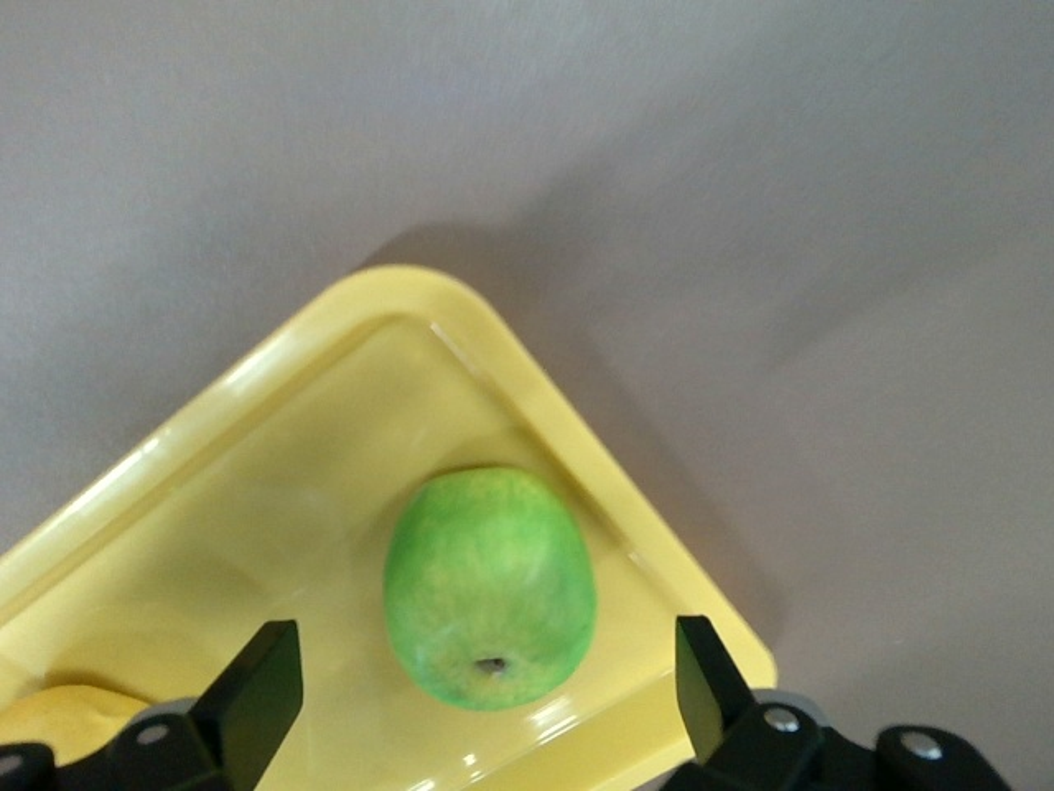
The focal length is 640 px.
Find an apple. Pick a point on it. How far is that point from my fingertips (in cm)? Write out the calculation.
Where the fingertips would meet: pixel (488, 630), depth ≈ 16.4 cm
Apple: pixel (489, 585), depth ≈ 19.9 cm
Forward = object depth − fingertip depth = 19.9 − 16.4 = 3.5 cm
Right of the fingertips ≈ -0.2 cm
Down from the fingertips ≈ -0.1 cm
Total distance = √(forward² + right² + down²) = √(3.5² + (-0.2)² + (-0.1)²) = 3.5 cm
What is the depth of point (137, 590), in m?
0.266
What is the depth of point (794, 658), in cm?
31.8
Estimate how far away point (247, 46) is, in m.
0.192
